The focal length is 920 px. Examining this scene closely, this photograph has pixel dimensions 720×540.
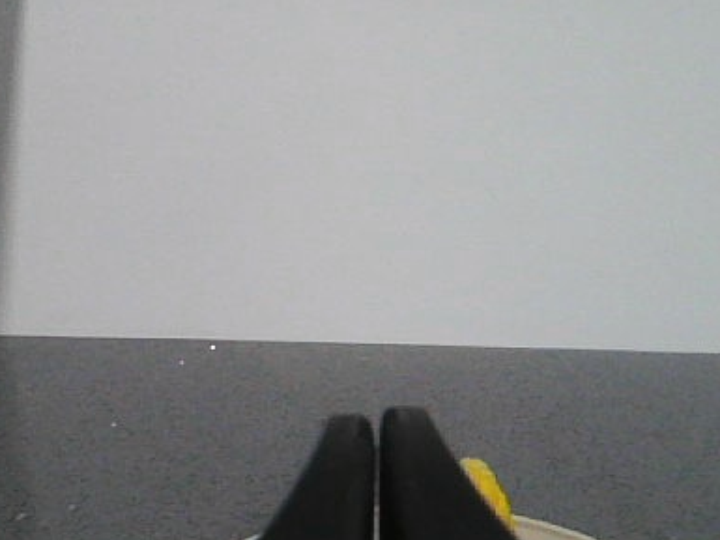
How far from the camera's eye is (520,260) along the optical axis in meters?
0.674

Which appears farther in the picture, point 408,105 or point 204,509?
point 408,105

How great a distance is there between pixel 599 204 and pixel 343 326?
206 millimetres

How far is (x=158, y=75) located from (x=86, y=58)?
49 mm

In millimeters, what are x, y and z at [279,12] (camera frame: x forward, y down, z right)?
(631, -178, -56)

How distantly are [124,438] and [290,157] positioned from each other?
241 mm

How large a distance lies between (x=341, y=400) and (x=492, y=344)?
170 millimetres

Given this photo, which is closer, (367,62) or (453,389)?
(453,389)

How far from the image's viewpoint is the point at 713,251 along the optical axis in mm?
671

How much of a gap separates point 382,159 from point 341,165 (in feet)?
0.098

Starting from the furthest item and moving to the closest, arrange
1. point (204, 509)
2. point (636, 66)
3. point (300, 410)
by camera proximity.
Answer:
point (636, 66) > point (300, 410) > point (204, 509)

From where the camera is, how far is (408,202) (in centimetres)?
66.3

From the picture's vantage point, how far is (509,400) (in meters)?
0.560

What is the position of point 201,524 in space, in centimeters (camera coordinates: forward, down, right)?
(42.0, 11.5, -7.2)

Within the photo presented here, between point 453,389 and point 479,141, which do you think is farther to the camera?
point 479,141

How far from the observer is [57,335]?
0.664 meters

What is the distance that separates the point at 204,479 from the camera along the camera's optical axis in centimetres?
46.1

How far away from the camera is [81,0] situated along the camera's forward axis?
24.65 inches

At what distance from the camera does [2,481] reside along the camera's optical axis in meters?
0.455

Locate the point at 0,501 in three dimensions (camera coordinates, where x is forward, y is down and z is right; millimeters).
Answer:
(436, 108, -167)

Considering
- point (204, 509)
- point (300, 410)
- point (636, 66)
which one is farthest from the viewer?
point (636, 66)

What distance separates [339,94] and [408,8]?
7.6 centimetres

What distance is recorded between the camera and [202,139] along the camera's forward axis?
0.653 metres
